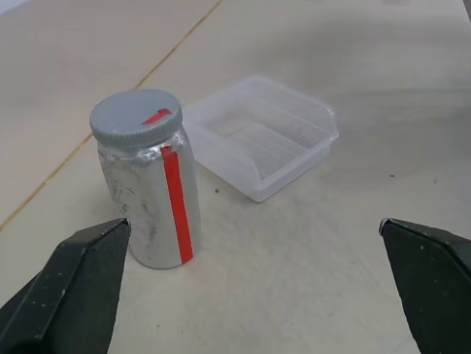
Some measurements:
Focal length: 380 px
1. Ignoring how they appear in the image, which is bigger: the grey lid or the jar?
the jar
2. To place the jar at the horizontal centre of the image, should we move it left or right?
right
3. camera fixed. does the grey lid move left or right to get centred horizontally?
right
